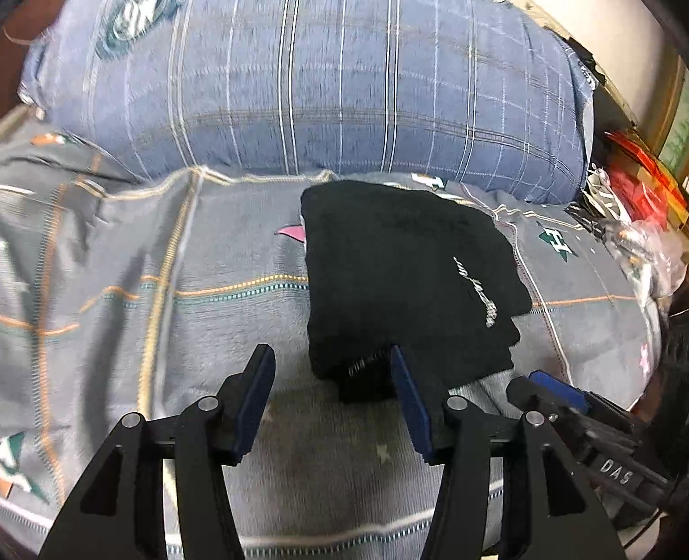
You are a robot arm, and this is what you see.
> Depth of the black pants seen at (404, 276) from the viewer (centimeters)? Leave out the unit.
17.2
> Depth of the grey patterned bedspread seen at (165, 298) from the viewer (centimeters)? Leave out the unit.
18.9
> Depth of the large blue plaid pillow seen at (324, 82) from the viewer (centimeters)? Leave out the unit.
31.9
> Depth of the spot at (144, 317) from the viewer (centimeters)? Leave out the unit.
16.3
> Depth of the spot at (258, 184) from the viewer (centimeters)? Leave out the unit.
34.2
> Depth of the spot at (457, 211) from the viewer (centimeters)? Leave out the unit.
24.0
